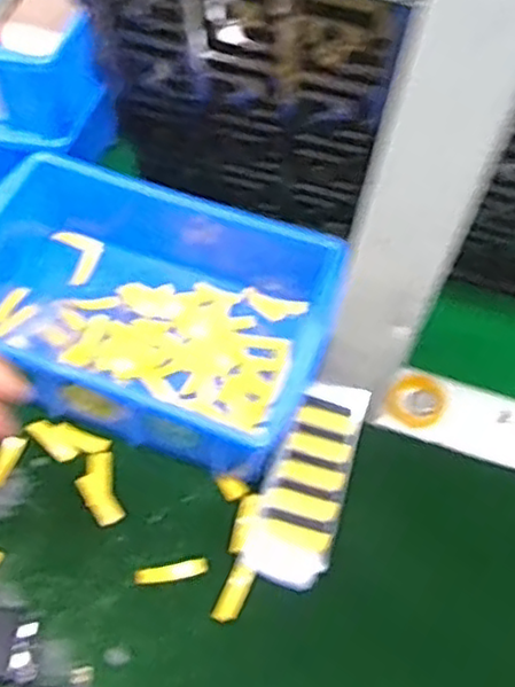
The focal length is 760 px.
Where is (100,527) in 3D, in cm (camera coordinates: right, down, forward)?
(-8.0, 9.2, 38.9)

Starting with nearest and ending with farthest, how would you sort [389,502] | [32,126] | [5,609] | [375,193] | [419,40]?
[419,40]
[375,193]
[5,609]
[389,502]
[32,126]

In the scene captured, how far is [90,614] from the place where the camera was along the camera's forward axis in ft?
1.19

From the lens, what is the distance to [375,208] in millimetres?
311

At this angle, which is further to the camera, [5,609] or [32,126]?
[32,126]

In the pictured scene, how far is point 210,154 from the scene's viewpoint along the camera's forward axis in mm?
453

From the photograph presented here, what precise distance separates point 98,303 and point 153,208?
0.07m

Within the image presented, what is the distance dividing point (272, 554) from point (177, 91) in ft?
0.79

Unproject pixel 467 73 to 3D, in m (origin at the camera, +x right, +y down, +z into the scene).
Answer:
(0.069, -0.089, 0.250)

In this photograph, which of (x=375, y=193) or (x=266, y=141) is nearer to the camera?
(x=375, y=193)

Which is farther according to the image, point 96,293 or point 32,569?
point 96,293

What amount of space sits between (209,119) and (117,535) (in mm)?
224

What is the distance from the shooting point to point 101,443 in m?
0.41

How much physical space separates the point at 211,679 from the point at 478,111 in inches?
10.59

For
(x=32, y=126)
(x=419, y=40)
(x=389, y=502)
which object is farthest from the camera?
(x=32, y=126)

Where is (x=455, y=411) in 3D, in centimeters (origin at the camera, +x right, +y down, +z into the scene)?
(11.3, 3.8, 44.0)

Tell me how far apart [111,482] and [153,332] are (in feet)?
0.30

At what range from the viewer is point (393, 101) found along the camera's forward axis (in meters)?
0.27

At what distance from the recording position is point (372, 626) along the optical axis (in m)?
0.37

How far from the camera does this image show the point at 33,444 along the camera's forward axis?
412mm

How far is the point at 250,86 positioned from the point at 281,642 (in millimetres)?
267

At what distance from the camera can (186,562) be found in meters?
0.38

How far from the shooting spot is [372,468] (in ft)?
1.34
